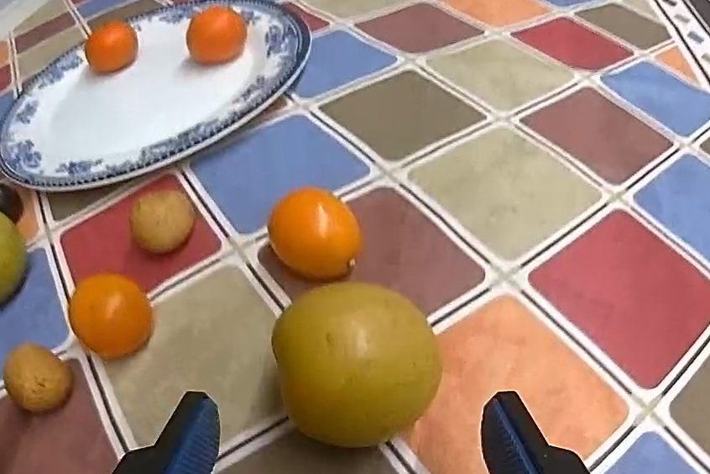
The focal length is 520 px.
The large yellow-green fruit at (353, 348) width?

4 cm

Say the depth of the large yellow-green fruit at (353, 348).

13 cm

the depth at the blue-and-white plate?

28 cm

